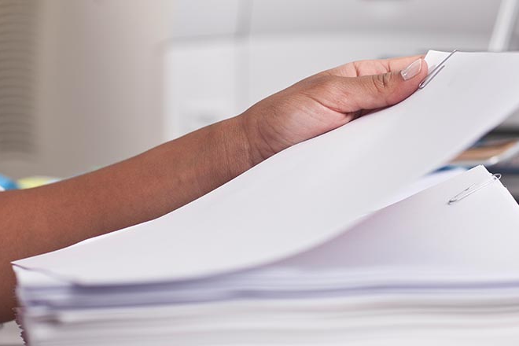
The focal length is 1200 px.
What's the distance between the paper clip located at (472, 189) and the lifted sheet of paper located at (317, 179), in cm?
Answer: Roughly 10.0 cm in a straight line.
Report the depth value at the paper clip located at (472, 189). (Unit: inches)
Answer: 24.3 in or so.
